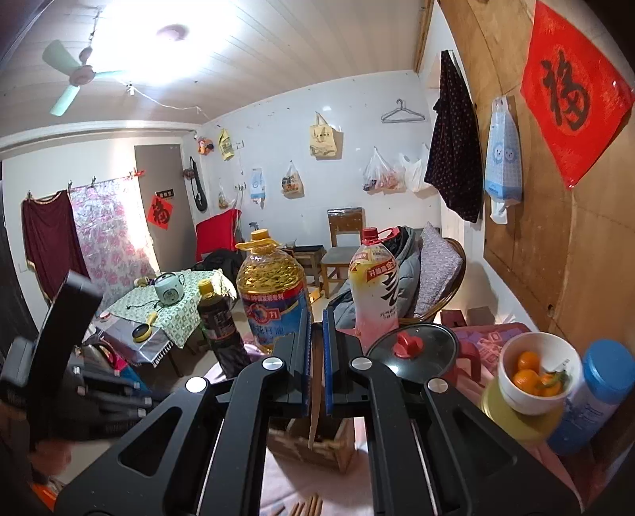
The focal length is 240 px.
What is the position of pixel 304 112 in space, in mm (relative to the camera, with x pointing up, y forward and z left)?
(1477, 2250, 146)

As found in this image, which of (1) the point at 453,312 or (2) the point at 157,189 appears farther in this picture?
(2) the point at 157,189

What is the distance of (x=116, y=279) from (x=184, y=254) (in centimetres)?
105.7

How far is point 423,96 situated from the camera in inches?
72.65

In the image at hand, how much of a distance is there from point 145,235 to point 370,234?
265.1 cm

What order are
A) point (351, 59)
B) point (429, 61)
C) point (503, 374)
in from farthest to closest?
1. point (351, 59)
2. point (429, 61)
3. point (503, 374)

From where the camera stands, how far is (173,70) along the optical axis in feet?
3.75

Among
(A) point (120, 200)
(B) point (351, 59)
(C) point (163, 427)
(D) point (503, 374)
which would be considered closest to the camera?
(C) point (163, 427)

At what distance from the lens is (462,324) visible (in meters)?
1.25

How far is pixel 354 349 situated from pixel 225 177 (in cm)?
306.8

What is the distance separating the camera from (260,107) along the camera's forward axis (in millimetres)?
2349

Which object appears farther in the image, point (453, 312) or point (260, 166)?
point (260, 166)

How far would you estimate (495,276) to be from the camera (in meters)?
0.84

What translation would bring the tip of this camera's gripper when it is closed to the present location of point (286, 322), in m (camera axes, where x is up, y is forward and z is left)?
(-0.117, 0.405, 0.073)

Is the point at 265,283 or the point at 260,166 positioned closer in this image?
the point at 265,283

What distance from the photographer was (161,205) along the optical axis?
96.66 inches

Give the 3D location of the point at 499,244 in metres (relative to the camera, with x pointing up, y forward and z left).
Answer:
(0.037, 0.796, -0.736)

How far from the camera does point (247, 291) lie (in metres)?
0.53

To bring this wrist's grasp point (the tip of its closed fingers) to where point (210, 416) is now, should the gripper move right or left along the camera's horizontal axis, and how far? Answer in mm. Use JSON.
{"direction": "left", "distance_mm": 33}

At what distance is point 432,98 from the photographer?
1.69 m

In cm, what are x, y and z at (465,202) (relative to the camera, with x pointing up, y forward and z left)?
(24.0, 97.9, -69.2)

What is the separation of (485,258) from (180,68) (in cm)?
223.6

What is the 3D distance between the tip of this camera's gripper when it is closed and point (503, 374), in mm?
223

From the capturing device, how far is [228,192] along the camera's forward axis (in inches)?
110.79

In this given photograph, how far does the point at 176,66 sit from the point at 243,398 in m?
1.95

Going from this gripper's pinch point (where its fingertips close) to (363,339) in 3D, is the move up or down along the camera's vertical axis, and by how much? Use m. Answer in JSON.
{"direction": "down", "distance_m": 0.152}

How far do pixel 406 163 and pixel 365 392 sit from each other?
92.14 inches
